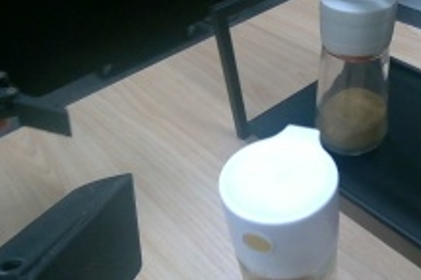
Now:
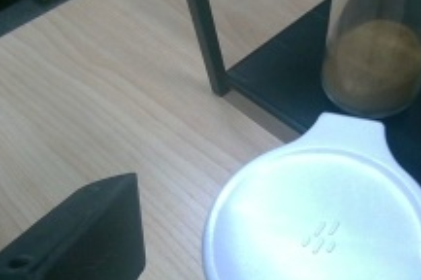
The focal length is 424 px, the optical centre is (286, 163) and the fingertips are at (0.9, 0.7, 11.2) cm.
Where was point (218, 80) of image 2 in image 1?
[241, 127]
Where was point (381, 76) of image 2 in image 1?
[353, 124]
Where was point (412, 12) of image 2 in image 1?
[372, 81]
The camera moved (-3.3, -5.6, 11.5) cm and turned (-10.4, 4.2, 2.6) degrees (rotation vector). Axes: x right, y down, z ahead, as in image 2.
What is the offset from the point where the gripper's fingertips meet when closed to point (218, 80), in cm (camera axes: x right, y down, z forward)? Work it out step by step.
Match in image 1: (241, 127)
Lens distortion: small
With the camera's turn undone = (241, 127) rotated by (10.4, -4.2, -2.6) degrees = (204, 49)
Parallax in y = 49 − 80 = -31 px
Pixels from centre = 49 − 163 = -114 px
Depth = (focal length × move down − pixels from centre × move ahead) / parallax = (424 × (-5.6) − (-114) × 11.5) / (-31) = (-2374.4 − (-1311)) / (-31) = -1063.4 / (-31) = 34.3 cm
Right of the camera = (x − centre x) × depth / focal length = (218 − 286) × 34.3 / 424 = -5.5 cm
Down from the camera = (y − centre y) × depth / focal length = (80 − 163) × 34.3 / 424 = -6.7 cm
From the fingertips = (right, down, depth) − fingertips = (-5.5, -6.7, 34.3) − (0.9, 0.7, 11.2) = (-6.4, -7.4, 23.1) cm
Would the fingertips close on that exact spot? no
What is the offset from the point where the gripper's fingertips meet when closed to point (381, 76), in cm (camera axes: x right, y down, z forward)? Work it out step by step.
Match in image 1: (353, 124)
Lens distortion: small
With the camera's turn undone = (353, 124) rotated by (10.4, -4.2, -2.6) degrees = (319, 42)
Parallax in x = 319 − 381 = -62 px
Pixels from centre = 319 − 286 = 33 px
Depth = (focal length × move right − pixels from centre × move ahead) / parallax = (424 × (-3.3) − 33 × 11.5) / (-62) = (-1399.2 − 379.5) / (-62) = -1778.7 / (-62) = 28.7 cm
Right of the camera = (x − centre x) × depth / focal length = (381 − 286) × 28.7 / 424 = 6.4 cm
Down from the camera = (y − centre y) × depth / focal length = (76 − 163) × 28.7 / 424 = -5.9 cm
From the fingertips = (right, down, depth) − fingertips = (6.4, -5.9, 28.7) − (0.9, 0.7, 11.2) = (5.5, -6.6, 17.5) cm
Would the fingertips close on that exact spot? no
